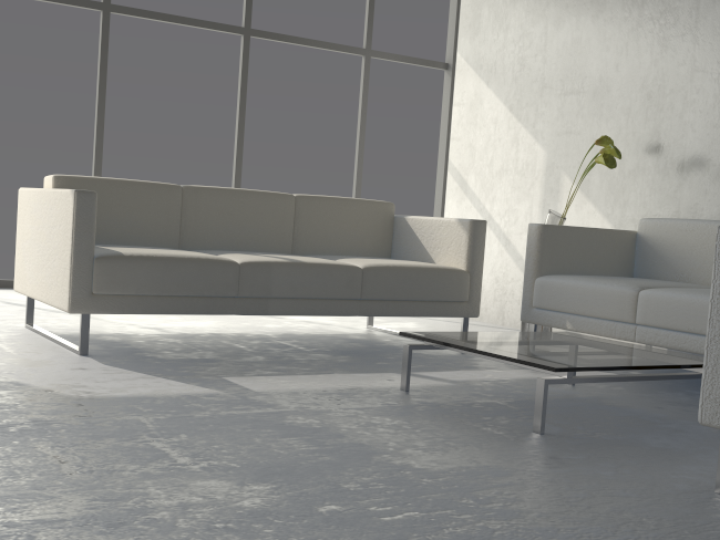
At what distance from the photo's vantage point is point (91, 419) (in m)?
2.46

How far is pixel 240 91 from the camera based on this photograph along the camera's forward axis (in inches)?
256

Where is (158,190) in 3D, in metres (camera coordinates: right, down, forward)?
(-0.86, -0.34, 4.19)

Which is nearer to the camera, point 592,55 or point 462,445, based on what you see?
point 462,445

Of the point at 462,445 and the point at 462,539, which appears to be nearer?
the point at 462,539

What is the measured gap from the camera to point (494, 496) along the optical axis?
2.05 m

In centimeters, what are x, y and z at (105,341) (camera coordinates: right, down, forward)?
(-102, 29, 388)

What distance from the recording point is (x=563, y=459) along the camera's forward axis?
7.97ft

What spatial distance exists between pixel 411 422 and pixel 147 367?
41.0 inches

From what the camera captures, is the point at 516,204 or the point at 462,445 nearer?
the point at 462,445

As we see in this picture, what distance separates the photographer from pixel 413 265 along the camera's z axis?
13.9 ft

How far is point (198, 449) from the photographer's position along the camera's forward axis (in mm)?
2237

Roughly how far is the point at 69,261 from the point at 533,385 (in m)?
1.72

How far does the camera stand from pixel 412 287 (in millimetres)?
4212

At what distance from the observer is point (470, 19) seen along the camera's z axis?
6.07 meters

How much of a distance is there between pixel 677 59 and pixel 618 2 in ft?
1.69

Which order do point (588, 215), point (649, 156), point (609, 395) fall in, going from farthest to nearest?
point (588, 215)
point (649, 156)
point (609, 395)

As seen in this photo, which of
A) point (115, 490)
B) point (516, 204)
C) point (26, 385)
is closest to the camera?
point (115, 490)

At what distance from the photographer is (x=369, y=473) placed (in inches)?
84.7

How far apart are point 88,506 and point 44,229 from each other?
2156mm

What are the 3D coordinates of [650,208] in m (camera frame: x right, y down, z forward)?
(1.41, -0.30, 4.87)

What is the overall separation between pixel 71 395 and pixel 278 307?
1257 mm

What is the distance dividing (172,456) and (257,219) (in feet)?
7.83
